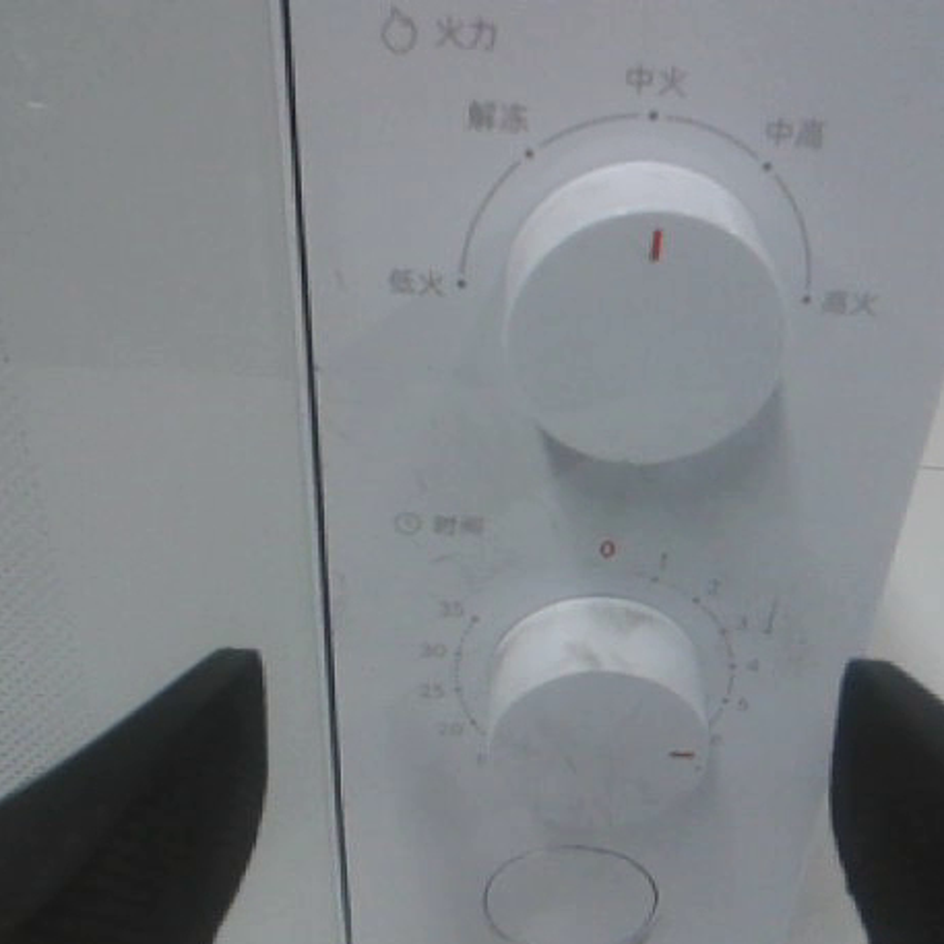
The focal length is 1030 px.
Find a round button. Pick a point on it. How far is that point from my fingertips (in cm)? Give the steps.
Where the fingertips would meet: at (562, 727), depth ≈ 12.0 cm
Round button: at (573, 905), depth ≈ 21.2 cm
Forward = object depth − fingertip depth = 21.2 − 12.0 = 9.2 cm
Right of the fingertips ≈ 0.2 cm
Down from the fingertips ≈ 6.0 cm
Total distance = √(forward² + right² + down²) = √(9.2² + 0.2² + 6.0²) = 11.0 cm
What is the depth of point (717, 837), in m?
0.20
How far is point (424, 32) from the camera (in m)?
0.13
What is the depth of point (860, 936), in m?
0.26
